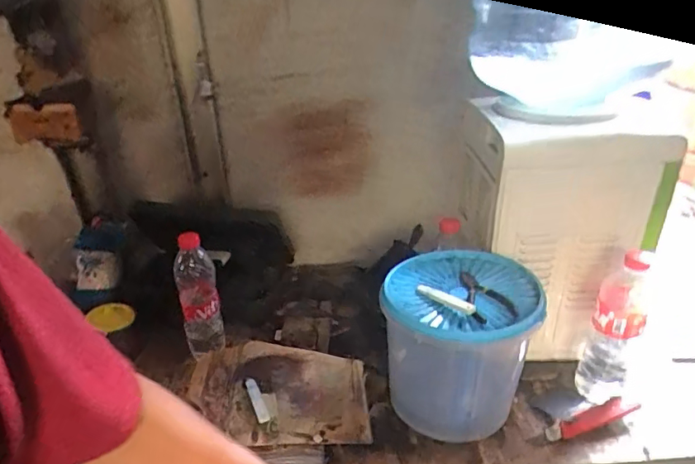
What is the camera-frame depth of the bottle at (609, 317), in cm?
69.4
